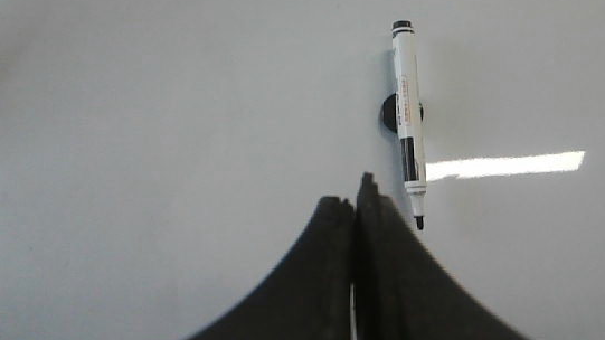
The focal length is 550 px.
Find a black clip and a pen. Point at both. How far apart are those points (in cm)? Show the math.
Black clip: at (387, 114), depth ≈ 37.9 cm
Pen: at (409, 119), depth ≈ 35.6 cm
Gap across the image ≈ 1.4 cm
Depth gap = 37.9 − 35.6 = 2.3 cm
Total distance = √(gap across the image² + depth gap²) = √(1.4² + 2.3²) = 2.7 cm
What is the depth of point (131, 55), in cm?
39.6
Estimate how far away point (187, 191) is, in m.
0.37
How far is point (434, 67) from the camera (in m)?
0.39
